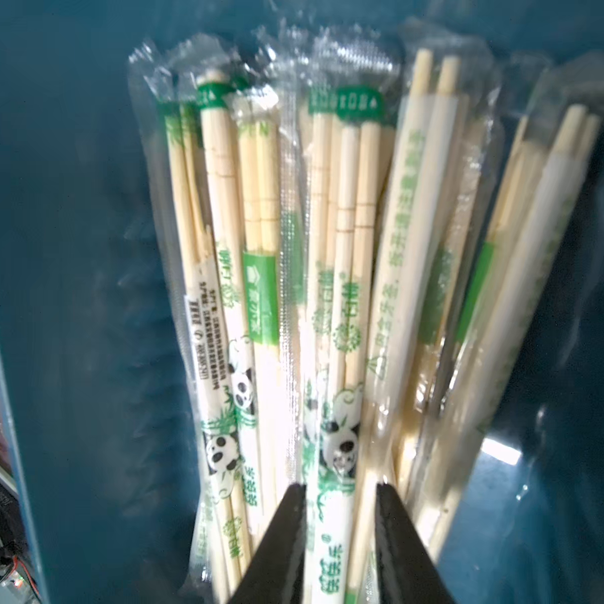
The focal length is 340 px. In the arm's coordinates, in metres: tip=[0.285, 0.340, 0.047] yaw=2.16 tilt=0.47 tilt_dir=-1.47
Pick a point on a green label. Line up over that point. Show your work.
Green label: at (259, 265)
Where the gripper would land: (351, 478)
Gap right in the picture ≈ -0.030 m
Gap up in the picture ≈ 0.057 m
Picture right, in the arm's axes = (cos(yaw), sin(yaw)) = (cos(2.16), sin(2.16)) = (-0.556, 0.831)
Picture up, in the arm's axes = (-sin(yaw), cos(yaw)) = (-0.831, -0.556)
Move = gap right * picture right + gap up * picture up = -0.030 * (-0.556, 0.831) + 0.057 * (-0.831, -0.556) = (-0.031, -0.057) m
Target = tip + move = (0.285, 0.340) + (-0.031, -0.057) = (0.254, 0.283) m
Length of the move = sqrt((-0.031)^2 + (-0.057)^2) = 0.065 m
Lined up before moving (within 0.02 m)? 0.065 >= 0.02, so no
